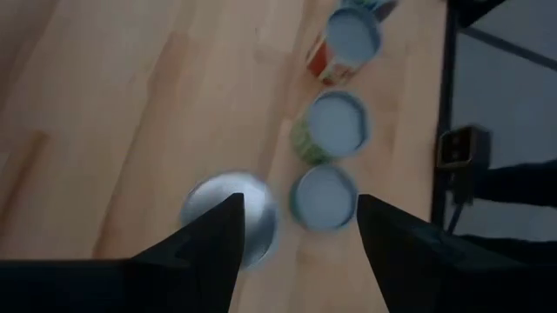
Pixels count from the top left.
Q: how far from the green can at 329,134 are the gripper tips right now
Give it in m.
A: 0.168
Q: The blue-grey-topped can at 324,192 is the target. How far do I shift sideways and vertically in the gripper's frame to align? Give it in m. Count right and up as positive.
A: (0.033, -0.072)
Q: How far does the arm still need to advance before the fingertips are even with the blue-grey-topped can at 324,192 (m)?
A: 0.156
